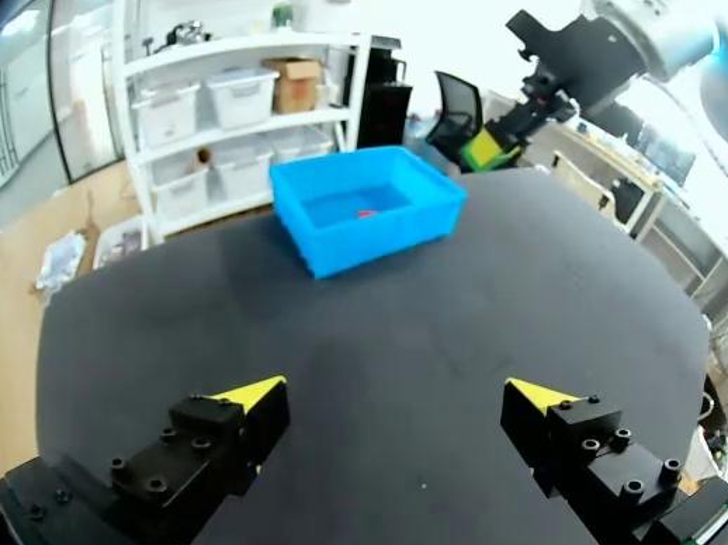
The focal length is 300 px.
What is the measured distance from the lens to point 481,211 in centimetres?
49.6

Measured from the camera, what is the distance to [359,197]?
1.539 feet

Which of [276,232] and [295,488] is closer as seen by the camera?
[295,488]

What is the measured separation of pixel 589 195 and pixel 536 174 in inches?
33.11

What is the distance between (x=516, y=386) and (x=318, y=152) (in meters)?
1.568

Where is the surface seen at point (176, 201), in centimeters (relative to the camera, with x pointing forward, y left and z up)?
(121.4, 92.7, 34.1)

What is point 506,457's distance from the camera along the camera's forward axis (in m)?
0.209

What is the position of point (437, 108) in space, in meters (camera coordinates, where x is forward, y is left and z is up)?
(2.086, -0.566, 1.330)

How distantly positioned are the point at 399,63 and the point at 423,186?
5.060ft

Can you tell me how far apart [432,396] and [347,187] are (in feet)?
1.130

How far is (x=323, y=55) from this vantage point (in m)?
1.428

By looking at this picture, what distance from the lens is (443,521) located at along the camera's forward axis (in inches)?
6.66

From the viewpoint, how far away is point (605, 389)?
254mm

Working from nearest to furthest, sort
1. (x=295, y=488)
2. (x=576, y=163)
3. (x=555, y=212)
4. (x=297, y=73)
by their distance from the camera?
1. (x=295, y=488)
2. (x=555, y=212)
3. (x=297, y=73)
4. (x=576, y=163)

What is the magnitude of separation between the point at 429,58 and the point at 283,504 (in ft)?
8.084

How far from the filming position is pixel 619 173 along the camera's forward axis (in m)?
1.965

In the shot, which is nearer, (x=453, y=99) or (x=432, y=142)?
(x=453, y=99)

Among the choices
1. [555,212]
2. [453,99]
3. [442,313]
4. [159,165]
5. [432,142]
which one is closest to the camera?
[442,313]

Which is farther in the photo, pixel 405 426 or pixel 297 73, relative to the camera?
pixel 297 73

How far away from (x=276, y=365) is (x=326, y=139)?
1.494 m

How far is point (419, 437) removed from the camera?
22.3 centimetres

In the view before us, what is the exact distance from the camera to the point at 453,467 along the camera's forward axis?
20.5 cm

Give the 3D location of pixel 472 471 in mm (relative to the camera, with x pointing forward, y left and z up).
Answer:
(201, -89, -173)
